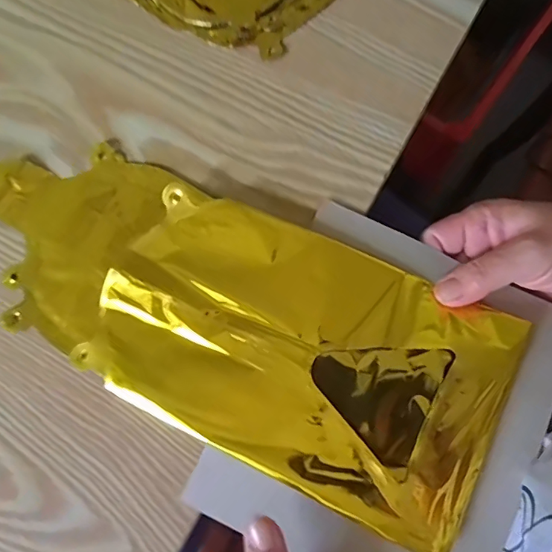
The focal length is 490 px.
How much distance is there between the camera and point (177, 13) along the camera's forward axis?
0.337 m

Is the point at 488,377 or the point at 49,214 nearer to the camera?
the point at 488,377

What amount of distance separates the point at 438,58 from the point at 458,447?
0.242 meters

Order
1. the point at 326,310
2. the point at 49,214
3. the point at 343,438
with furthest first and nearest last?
the point at 49,214 > the point at 326,310 > the point at 343,438

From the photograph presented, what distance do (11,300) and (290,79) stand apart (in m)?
0.221

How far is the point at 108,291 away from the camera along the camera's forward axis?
0.914 feet

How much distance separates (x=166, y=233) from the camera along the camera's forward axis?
0.941 feet

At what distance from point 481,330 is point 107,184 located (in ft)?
0.788

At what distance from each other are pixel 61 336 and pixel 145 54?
7.55 inches

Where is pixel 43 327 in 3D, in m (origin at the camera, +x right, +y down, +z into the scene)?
(-0.136, 0.031, 0.288)

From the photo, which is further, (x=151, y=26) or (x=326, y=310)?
(x=151, y=26)

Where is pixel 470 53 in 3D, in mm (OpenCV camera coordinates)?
(311, -355, 787)

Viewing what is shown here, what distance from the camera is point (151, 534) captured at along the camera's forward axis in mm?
258

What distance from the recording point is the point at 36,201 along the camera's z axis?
307 mm

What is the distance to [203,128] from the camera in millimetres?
318

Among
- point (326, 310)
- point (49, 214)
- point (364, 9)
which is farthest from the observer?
point (364, 9)

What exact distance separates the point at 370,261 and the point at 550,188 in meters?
0.527

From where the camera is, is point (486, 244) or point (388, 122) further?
point (388, 122)

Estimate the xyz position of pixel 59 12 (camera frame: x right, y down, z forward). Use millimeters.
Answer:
(-146, -177, 342)

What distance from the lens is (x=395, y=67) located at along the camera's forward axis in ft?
1.062

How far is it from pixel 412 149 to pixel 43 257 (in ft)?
1.828

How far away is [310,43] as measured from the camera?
0.330m

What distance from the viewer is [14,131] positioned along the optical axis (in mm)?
320
